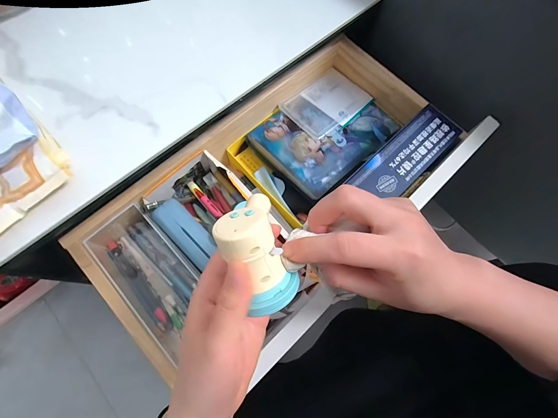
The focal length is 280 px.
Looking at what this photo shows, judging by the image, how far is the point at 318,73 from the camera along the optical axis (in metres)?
0.451

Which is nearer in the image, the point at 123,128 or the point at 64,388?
the point at 123,128

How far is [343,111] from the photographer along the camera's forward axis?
1.429 feet

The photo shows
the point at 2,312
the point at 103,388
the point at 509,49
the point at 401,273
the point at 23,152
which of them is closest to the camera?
the point at 401,273

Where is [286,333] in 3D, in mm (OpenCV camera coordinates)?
(8, 127, 285)

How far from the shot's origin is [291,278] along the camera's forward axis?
7.32 inches

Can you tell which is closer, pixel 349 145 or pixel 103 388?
pixel 349 145

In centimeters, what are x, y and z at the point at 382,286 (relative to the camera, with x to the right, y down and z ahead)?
(6.8, 5.1, 18.3)

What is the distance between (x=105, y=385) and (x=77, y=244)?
0.497 m

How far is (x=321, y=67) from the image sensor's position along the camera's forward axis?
1.469 ft

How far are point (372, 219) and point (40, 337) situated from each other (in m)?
0.814

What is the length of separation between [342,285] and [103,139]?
28.5 cm

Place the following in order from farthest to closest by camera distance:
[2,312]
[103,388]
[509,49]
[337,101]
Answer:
[103,388], [2,312], [337,101], [509,49]

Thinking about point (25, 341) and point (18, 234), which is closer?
point (18, 234)

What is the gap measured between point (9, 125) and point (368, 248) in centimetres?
31.7

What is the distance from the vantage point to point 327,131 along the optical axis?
1.376 feet

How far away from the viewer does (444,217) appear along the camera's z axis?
0.709 m

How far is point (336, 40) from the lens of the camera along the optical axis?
0.428 meters

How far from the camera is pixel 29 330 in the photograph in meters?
0.636

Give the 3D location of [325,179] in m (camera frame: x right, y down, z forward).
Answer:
(0.067, -0.042, 0.393)

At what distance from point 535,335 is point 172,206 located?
0.350 metres

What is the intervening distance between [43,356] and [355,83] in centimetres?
87.6

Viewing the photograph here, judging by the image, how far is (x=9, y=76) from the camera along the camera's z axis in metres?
0.314
